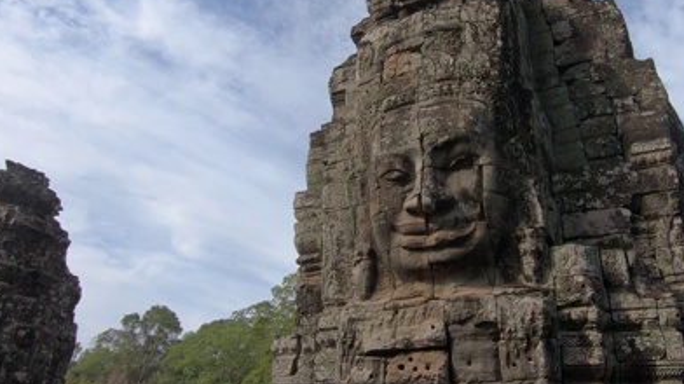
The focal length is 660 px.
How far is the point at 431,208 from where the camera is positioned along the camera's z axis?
473 centimetres

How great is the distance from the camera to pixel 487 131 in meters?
4.84

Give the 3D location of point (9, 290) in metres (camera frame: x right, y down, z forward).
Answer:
(-4.33, 1.27, 9.26)

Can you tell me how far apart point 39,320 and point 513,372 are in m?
7.37

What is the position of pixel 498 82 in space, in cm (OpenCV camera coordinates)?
(123, -85, 502)

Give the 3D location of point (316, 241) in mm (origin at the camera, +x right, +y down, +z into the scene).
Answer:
(-247, 512, 7016)

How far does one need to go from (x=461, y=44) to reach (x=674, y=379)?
9.66 feet

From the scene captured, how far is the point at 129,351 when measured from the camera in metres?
45.9

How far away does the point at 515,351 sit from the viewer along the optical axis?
4263 millimetres

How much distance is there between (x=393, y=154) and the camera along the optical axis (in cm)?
505

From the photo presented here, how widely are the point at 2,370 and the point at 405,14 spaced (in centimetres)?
684

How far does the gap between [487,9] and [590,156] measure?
1663 mm

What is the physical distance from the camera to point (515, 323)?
4.29 meters

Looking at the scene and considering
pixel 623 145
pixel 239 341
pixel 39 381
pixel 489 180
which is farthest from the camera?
pixel 239 341

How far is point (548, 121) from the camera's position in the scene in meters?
5.99

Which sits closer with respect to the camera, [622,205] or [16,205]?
[622,205]

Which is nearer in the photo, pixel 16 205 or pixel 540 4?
pixel 540 4

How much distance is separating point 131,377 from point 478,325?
40627 mm

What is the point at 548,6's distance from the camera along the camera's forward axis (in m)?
6.58

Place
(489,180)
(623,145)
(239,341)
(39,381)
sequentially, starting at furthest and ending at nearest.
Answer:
(239,341) → (39,381) → (623,145) → (489,180)

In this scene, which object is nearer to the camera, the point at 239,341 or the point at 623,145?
the point at 623,145

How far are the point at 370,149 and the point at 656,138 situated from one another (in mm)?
2537

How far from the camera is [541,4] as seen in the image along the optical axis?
6.58 metres
